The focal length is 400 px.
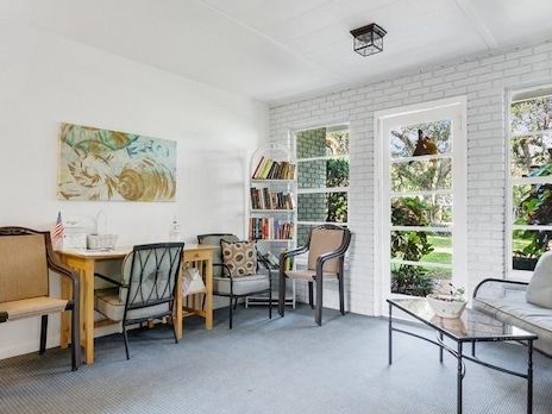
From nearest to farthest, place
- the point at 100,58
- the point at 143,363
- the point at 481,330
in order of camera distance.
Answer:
the point at 481,330 < the point at 143,363 < the point at 100,58

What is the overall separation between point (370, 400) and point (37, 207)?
9.88 ft

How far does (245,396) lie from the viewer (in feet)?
8.34

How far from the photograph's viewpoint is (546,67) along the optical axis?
3435 mm

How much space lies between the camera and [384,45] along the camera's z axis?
11.7 ft

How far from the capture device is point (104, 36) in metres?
3.41

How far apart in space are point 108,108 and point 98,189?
791 mm

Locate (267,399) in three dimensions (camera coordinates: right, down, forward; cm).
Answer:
(-6, 122, 251)

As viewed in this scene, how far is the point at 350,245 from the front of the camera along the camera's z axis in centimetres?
468

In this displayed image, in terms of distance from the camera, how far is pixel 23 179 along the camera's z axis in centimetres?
327

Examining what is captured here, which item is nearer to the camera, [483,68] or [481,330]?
[481,330]

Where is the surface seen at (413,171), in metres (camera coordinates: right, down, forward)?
(1.51, -0.39, 4.36)

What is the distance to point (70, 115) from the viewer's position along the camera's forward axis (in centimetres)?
354

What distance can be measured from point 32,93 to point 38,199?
2.92 ft

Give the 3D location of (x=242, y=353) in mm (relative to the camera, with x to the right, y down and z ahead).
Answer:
(-284, 1222, 3290)

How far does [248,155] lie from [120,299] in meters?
2.68

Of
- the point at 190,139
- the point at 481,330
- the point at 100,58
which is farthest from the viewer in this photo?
the point at 190,139

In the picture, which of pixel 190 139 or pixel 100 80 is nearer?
pixel 100 80

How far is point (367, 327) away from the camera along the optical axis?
4042 millimetres

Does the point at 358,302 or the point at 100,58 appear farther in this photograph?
the point at 358,302

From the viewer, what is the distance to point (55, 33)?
11.1ft

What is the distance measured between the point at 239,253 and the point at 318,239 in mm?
986

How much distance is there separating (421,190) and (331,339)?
6.11ft
